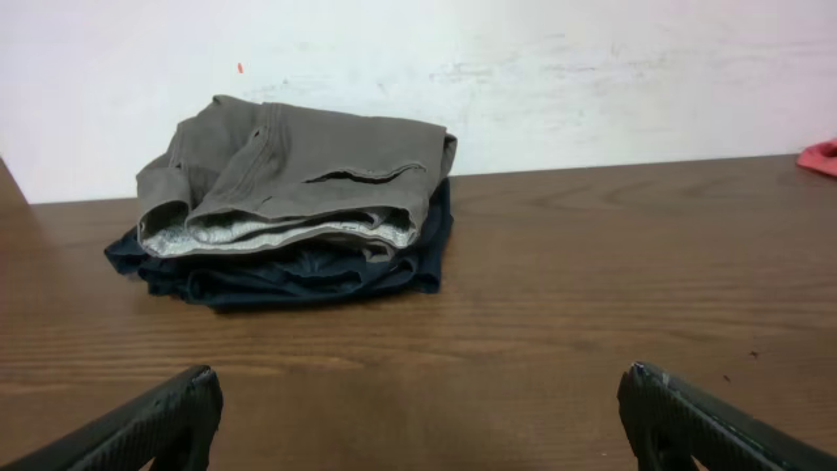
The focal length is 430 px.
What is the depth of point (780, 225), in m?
0.46
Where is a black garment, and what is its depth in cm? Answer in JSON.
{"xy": [309, 272], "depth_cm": 35.0}
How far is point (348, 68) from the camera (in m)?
0.54
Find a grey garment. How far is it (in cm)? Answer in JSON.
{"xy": [277, 174], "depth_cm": 42.3}
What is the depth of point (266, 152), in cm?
42.5
